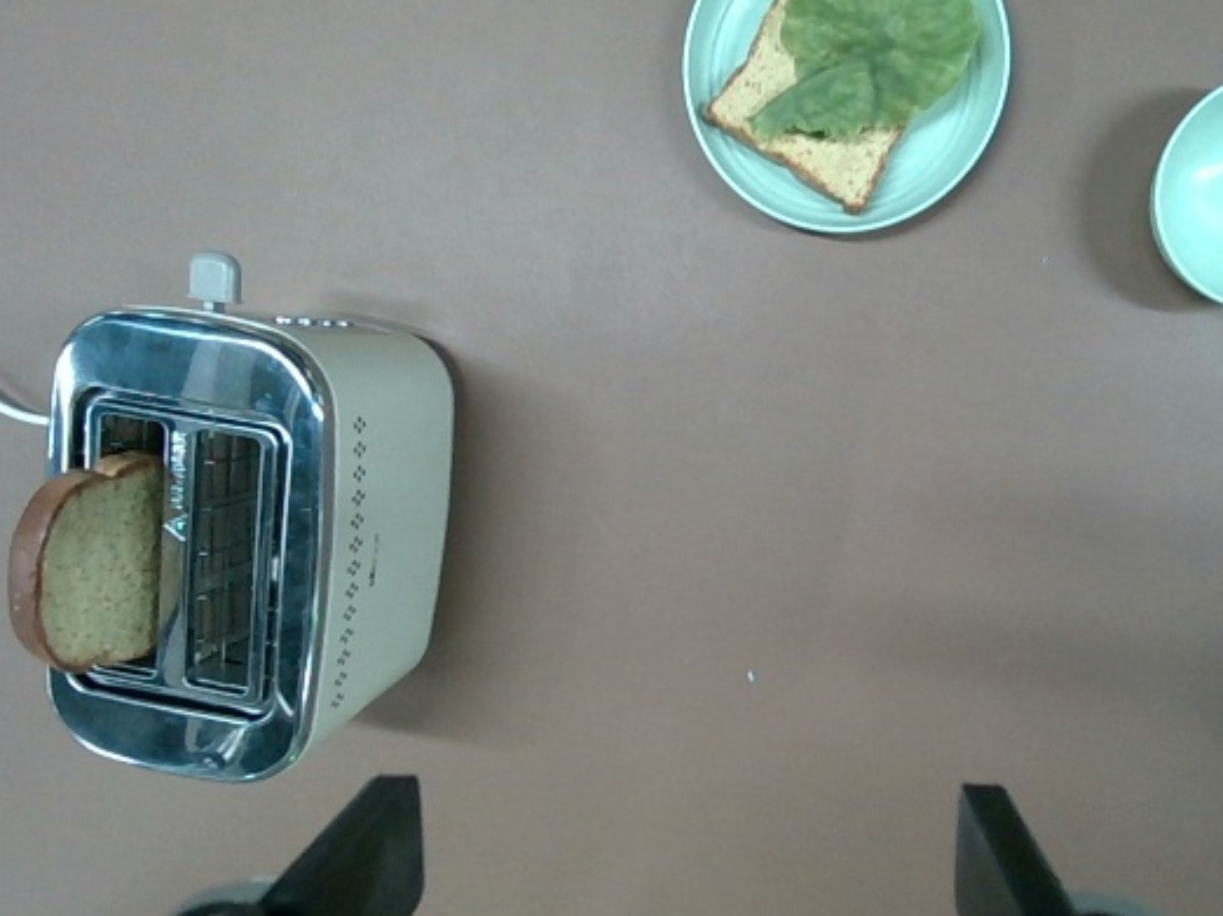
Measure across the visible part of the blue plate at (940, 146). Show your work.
Real span ~ 20.0 cm
Edge pixels: (685, 76), (1008, 76)
Apparent span = 1008 - 685 = 323 px
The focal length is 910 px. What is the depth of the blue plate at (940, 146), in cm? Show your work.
Depth = focal length * real span / apparent span = 910 * 20.0 / 323 = 56.3 cm
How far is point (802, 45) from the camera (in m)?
0.550
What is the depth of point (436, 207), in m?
0.609
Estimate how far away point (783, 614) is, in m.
0.630
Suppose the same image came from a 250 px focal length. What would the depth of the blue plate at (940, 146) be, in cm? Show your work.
Depth = focal length * real span / apparent span = 250 * 20.0 / 323 = 15.5 cm
